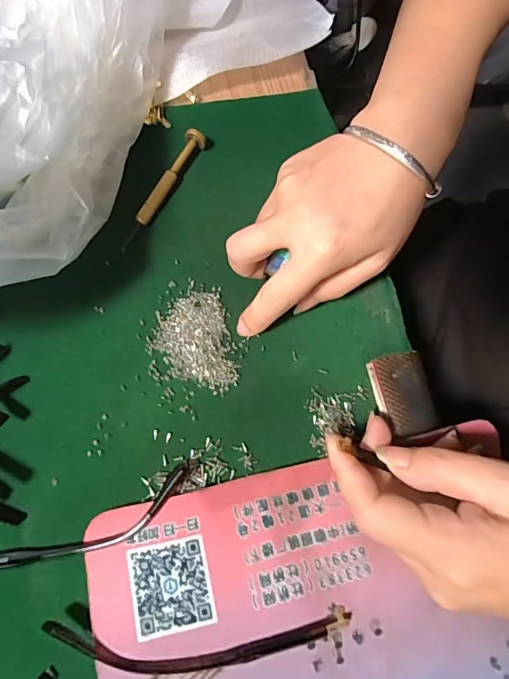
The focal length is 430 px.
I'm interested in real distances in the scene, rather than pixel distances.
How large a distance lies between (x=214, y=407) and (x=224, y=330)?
45 millimetres

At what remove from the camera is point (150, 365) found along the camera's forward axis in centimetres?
25.5

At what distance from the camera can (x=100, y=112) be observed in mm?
233

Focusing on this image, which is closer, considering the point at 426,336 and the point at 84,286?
the point at 84,286

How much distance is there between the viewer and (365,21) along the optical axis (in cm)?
67.0

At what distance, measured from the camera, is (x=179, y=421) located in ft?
0.835

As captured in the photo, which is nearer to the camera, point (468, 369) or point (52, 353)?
point (52, 353)

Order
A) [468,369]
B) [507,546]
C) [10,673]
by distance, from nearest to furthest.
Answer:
[507,546], [10,673], [468,369]

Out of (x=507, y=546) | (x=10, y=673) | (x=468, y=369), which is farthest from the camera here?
(x=468, y=369)

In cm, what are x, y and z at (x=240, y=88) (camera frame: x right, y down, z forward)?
(-1.1, -19.2, 29.6)

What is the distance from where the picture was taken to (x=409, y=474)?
0.230 meters

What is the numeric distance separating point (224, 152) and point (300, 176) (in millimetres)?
93

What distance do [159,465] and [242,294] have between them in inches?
4.28

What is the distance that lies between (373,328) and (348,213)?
3.63 inches

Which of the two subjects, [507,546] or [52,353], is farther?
[52,353]

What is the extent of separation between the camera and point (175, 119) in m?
0.282

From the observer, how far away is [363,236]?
0.710 ft

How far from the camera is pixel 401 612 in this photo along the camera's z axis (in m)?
0.257

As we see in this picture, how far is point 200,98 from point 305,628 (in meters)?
0.325

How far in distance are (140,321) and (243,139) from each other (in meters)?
0.150

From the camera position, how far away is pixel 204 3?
10.78 inches

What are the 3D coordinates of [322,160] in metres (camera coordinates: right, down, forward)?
(0.035, -0.098, 0.219)

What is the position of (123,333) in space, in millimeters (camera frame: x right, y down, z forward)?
(-80, -8, 256)
